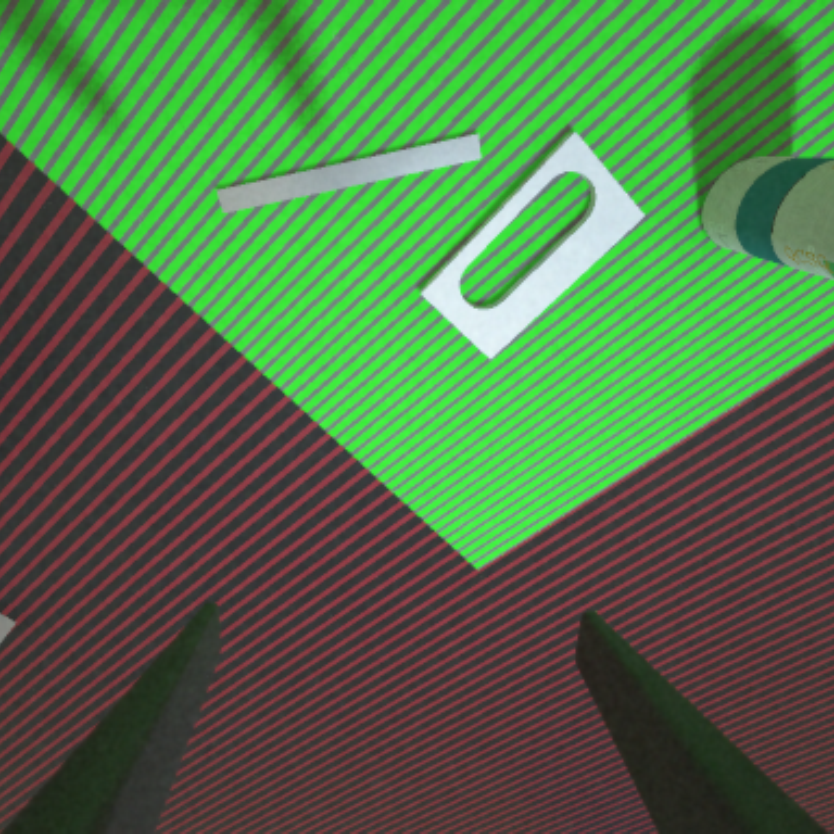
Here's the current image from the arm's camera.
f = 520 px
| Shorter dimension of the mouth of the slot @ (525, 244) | 3 centimeters |
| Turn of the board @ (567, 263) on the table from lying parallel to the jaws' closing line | 50 deg |
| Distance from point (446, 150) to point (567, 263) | 10 centimeters |
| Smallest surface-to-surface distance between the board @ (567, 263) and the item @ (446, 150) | 3 centimeters |
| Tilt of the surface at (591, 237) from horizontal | 1 deg |
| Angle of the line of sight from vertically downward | 27 deg |
